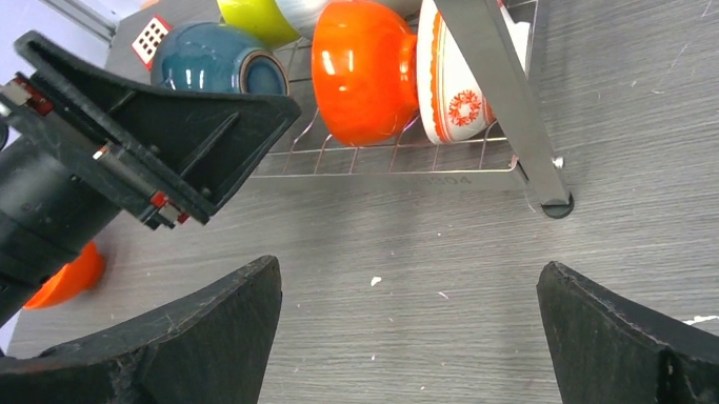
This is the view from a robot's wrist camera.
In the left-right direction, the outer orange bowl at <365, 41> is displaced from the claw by 3.1 cm left.
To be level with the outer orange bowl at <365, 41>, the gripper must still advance 19.9 cm.
